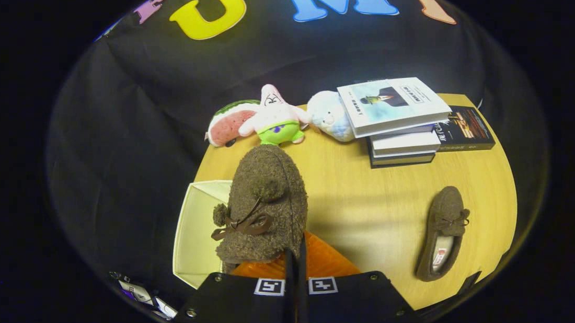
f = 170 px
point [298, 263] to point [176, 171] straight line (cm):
105.3
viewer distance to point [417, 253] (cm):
22.6
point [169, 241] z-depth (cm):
72.0
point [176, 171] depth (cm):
88.8
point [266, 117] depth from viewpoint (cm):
48.6
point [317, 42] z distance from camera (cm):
43.8
